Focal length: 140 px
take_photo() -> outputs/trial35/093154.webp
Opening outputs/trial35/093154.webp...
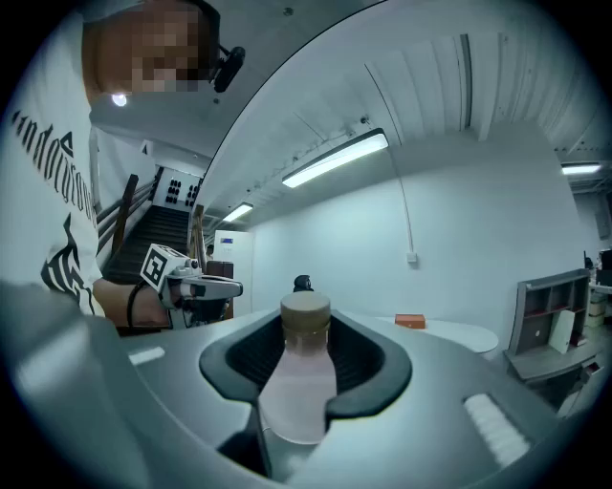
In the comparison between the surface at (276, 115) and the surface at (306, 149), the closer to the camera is the surface at (276, 115).
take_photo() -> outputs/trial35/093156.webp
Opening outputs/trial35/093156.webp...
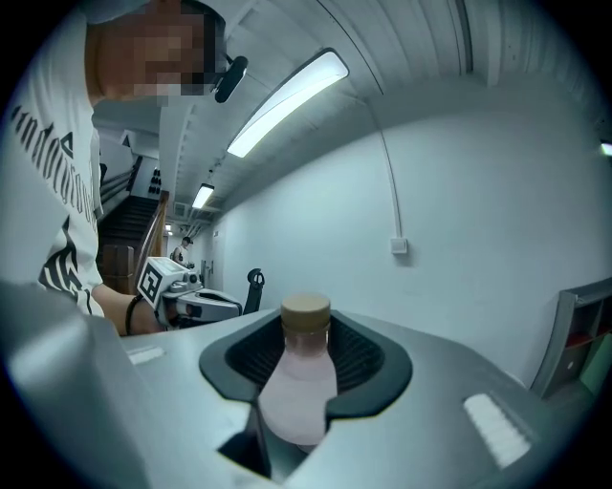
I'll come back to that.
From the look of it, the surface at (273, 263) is 1.56 metres from the camera.
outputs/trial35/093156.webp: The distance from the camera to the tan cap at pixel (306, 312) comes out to 0.08 metres.
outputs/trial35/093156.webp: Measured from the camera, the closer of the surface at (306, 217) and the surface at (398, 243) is the surface at (398, 243).
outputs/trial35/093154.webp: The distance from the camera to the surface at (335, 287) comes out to 1.75 metres.
